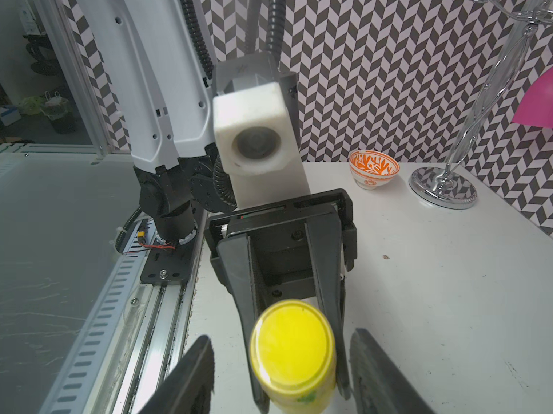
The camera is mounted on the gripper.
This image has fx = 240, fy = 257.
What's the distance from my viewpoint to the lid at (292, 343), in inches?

3.6 in

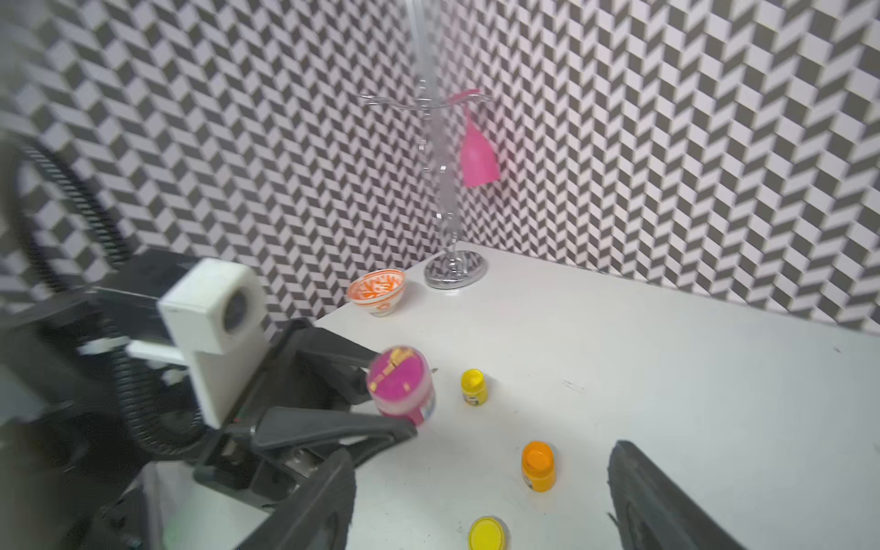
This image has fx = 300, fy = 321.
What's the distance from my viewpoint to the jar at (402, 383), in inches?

6.4 in

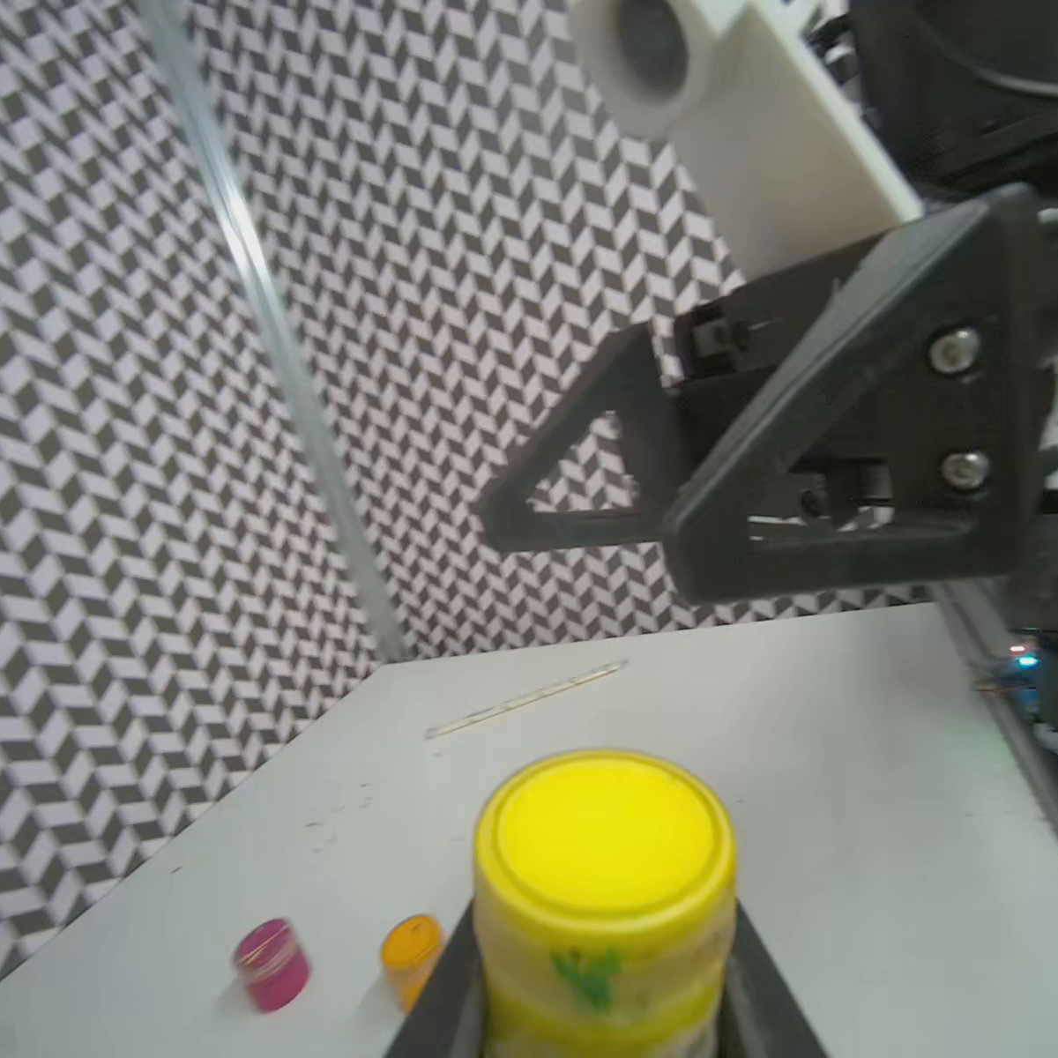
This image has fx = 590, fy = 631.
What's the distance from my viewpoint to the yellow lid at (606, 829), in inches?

2.9 in

